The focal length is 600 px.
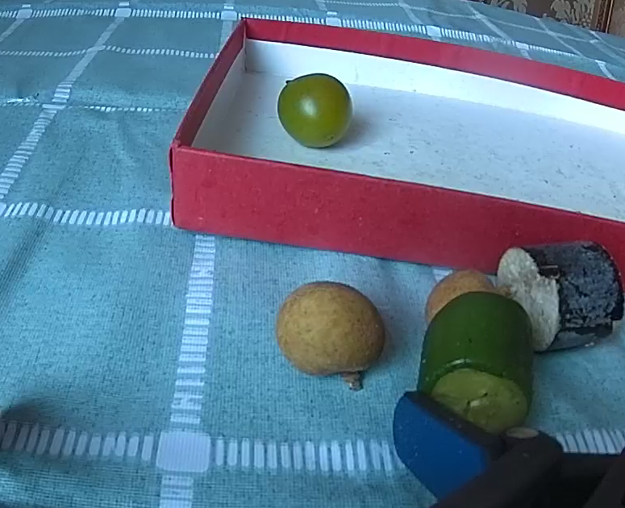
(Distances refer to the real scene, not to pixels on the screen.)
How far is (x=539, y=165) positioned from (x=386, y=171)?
0.313 feet

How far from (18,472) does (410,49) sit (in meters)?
0.319

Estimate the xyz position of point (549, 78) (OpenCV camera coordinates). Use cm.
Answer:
(15.8, -11.1, 35.9)

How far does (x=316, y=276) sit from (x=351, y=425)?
6.5 centimetres

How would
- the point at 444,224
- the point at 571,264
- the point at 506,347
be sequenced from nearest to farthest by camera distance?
1. the point at 506,347
2. the point at 571,264
3. the point at 444,224

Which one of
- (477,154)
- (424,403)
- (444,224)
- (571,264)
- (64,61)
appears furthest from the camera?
(64,61)

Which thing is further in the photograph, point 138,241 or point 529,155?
point 529,155

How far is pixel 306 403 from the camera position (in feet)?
0.540

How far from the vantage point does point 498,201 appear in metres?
0.198

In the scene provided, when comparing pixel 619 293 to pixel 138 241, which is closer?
pixel 619 293

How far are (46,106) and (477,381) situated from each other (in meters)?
0.262

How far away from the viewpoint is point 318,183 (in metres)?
0.200

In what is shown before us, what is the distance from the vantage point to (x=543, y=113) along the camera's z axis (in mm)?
366

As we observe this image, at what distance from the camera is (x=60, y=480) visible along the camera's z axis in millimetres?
131

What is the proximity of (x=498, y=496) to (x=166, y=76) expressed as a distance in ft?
1.078

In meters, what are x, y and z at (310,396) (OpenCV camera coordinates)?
(0.000, 0.040, 0.167)

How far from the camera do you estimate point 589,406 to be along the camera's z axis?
17.5 centimetres

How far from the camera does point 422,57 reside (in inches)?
14.08

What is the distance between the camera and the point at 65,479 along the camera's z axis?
0.131 meters

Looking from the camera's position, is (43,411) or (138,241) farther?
(138,241)

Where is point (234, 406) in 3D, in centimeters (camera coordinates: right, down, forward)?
(-2.1, 4.2, 16.0)

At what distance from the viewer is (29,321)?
0.172 m

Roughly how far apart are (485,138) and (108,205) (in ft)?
0.671
